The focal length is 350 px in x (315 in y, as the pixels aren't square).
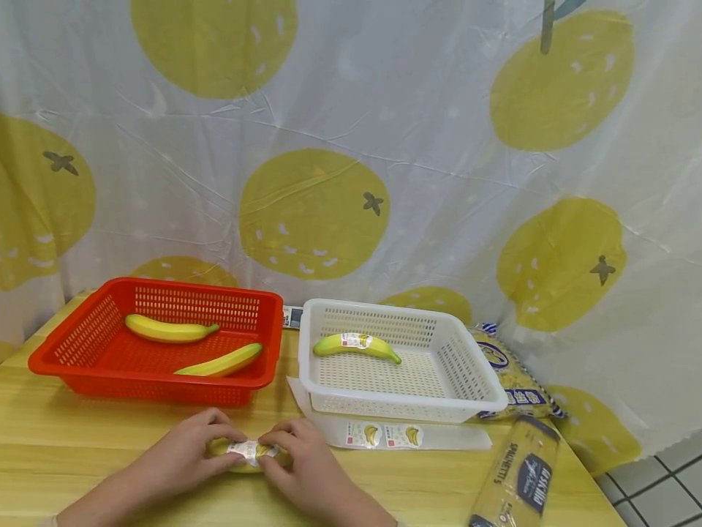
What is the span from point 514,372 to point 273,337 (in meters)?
0.506

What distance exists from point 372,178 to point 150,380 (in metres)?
0.564

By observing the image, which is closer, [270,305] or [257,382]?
[257,382]

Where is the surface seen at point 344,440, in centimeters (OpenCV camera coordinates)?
(-1.1, 31.1, 54.6)

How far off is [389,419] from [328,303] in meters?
0.273

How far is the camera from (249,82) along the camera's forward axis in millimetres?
590

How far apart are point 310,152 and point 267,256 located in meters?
0.269

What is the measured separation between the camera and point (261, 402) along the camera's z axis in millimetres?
599

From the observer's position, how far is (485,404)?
61.4cm

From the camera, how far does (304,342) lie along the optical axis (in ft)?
2.011

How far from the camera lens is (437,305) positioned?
891 millimetres

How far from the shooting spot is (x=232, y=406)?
565mm

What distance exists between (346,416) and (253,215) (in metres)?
0.462

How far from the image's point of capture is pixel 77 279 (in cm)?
72.5

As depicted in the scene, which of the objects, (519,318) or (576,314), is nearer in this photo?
(576,314)

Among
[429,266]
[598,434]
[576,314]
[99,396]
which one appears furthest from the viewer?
[429,266]

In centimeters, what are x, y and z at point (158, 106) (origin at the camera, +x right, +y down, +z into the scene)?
(-33.4, -30.2, 57.4)

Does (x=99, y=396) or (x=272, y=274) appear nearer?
(x=99, y=396)

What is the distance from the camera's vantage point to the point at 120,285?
64.9 cm

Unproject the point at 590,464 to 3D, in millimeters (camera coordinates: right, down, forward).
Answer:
(408, 382, 625)

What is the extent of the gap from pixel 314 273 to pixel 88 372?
18.61 inches

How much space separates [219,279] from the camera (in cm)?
80.4

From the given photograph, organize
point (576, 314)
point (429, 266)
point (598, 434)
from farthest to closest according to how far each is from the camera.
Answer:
point (429, 266), point (576, 314), point (598, 434)
